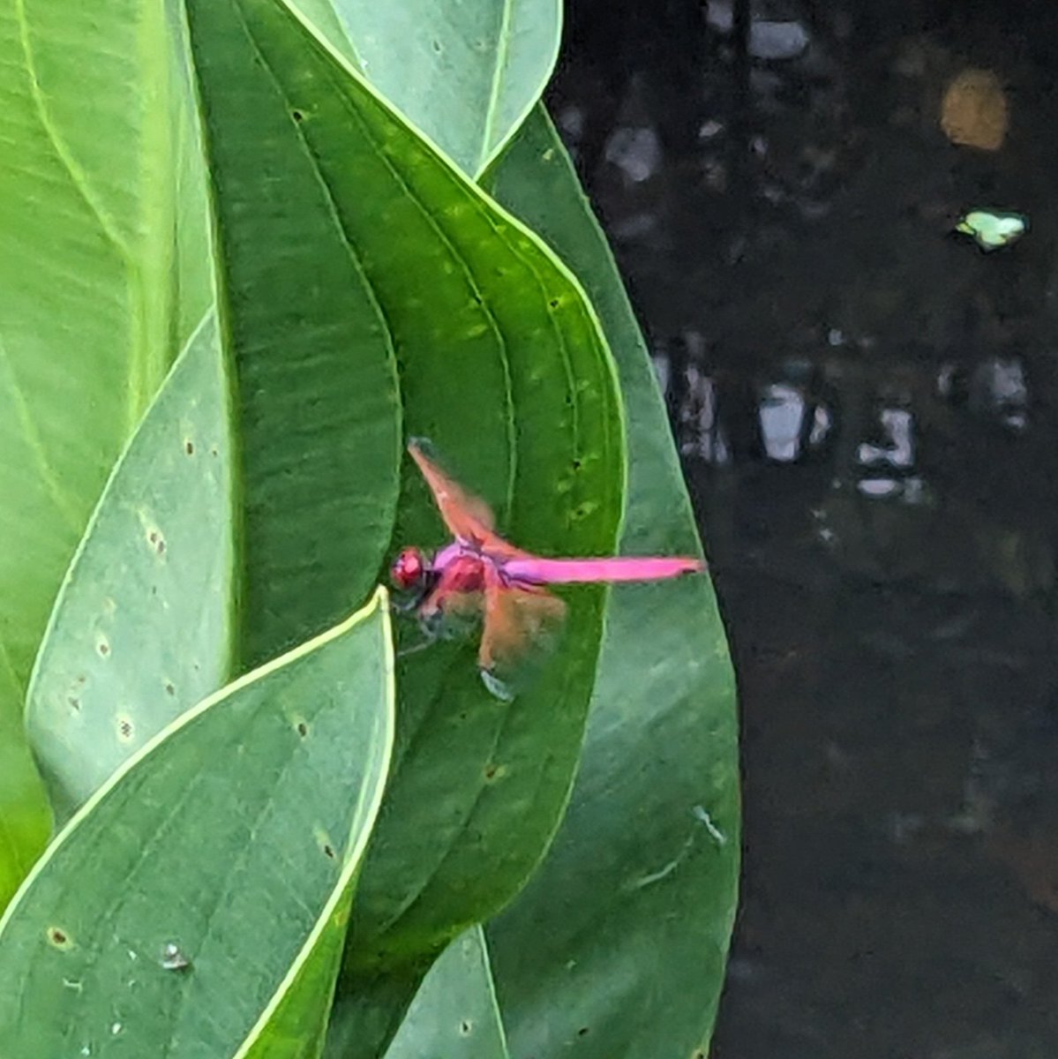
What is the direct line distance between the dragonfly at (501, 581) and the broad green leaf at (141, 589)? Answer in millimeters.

60 millimeters

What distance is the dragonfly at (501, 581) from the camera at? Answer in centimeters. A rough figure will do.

33 centimeters

